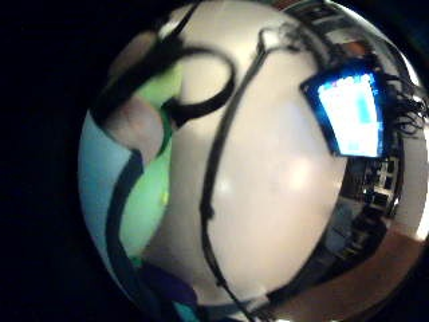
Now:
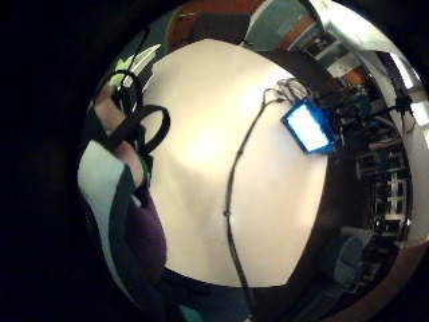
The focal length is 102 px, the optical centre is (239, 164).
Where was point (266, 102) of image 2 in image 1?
[266, 48]
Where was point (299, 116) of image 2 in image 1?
[353, 97]
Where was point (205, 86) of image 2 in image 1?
out of view
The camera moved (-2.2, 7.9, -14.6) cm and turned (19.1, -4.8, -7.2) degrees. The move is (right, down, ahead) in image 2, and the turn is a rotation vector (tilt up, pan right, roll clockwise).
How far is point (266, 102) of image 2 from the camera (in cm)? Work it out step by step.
Same point in image 1: (266, 48)
Lens distortion: too large to triangulate
Depth by eye: about 24.8 cm
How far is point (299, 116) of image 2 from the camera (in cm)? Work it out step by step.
Same point in image 1: (353, 97)
Lens distortion: too large to triangulate
Depth by eye: about 19.6 cm
